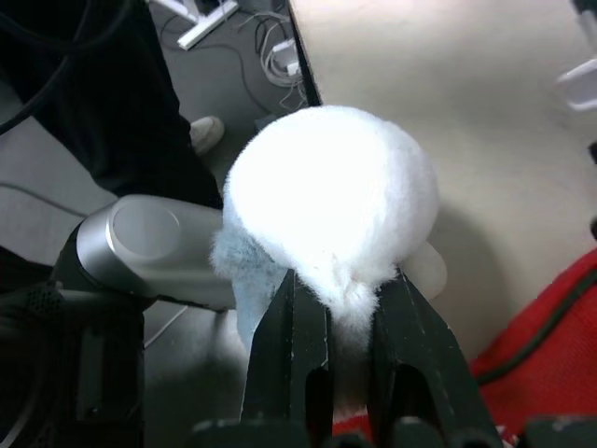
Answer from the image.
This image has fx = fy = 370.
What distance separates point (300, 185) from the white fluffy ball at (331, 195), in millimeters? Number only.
7

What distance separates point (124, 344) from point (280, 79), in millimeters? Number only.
1066

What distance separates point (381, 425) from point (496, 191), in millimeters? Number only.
108

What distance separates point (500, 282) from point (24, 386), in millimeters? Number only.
238

